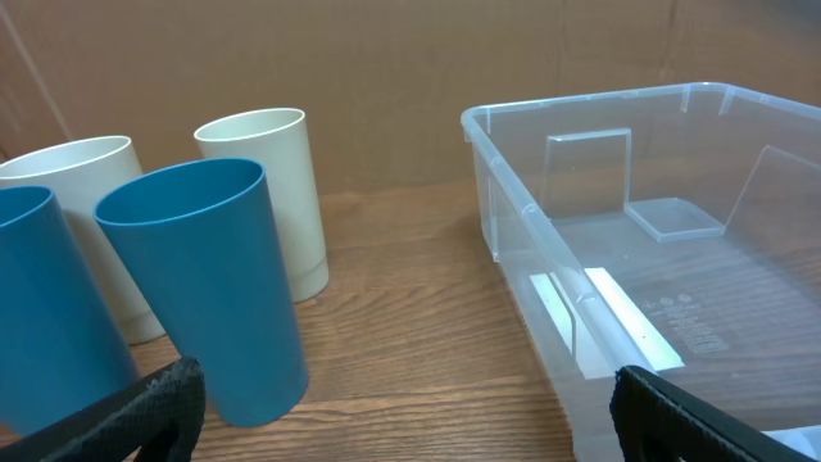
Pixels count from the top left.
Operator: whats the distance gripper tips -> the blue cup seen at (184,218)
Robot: About 156mm.
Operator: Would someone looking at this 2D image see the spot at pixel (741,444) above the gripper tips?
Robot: No.
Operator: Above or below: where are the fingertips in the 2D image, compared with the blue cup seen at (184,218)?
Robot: Below.
